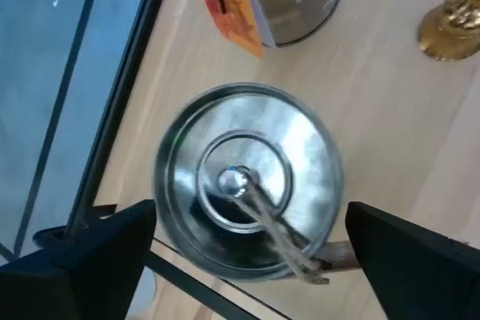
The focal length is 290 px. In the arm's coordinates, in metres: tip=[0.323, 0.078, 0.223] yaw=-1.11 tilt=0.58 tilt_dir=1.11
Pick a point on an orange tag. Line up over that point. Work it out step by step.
Orange tag: at (244, 35)
Going straight down, the gripper lands at: (287, 203)
Gap right in the picture ~ -0.008 m
Gap up in the picture ~ 0.085 m
Picture right, in the arm's axes = (cos(yaw), sin(yaw)) = (cos(-1.11), sin(-1.11)) = (0.445, -0.896)
Picture up, in the arm's axes = (-sin(yaw), cos(yaw)) = (0.896, 0.445)
Move = gap right * picture right + gap up * picture up = -0.008 * (0.445, -0.896) + 0.085 * (0.896, 0.445) = (0.073, 0.045) m
Goal = tip + move = (0.323, 0.078) + (0.073, 0.045) = (0.396, 0.123) m
Distance to move = sqrt(0.073**2 + 0.045**2) = 0.086 m
Lined up already (within 0.02 m)? 0.086 >= 0.02, so no
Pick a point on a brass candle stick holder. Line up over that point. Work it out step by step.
Brass candle stick holder: at (456, 27)
Going straight down, the gripper lands at: (287, 203)
Gap right in the picture ~ 0.088 m
Gap up in the picture ~ 0.087 m
Picture right, in the arm's axes = (cos(yaw), sin(yaw)) = (cos(-1.11), sin(-1.11)) = (0.445, -0.896)
Picture up, in the arm's axes = (-sin(yaw), cos(yaw)) = (0.896, 0.445)
Move = gap right * picture right + gap up * picture up = 0.088 * (0.445, -0.896) + 0.087 * (0.896, 0.445) = (0.117, -0.040) m
Goal = tip + move = (0.323, 0.078) + (0.117, -0.040) = (0.440, 0.038) m
Distance to move = sqrt(0.117**2 + (-0.040)**2) = 0.124 m
Lined up already (within 0.02 m)? 0.124 >= 0.02, so no
